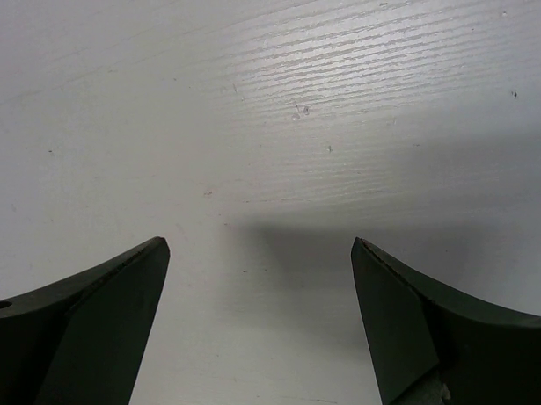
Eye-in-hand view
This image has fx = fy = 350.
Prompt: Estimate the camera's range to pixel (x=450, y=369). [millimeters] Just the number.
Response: 69

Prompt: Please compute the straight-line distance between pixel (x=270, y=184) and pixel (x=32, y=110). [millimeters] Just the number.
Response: 181

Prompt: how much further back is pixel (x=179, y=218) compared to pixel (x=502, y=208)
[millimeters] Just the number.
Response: 65

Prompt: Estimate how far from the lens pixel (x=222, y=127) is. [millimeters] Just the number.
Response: 193

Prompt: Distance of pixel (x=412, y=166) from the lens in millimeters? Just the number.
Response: 163

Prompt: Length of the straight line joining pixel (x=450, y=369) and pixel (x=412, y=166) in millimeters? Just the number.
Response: 112

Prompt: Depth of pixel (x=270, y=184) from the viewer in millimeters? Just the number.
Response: 191

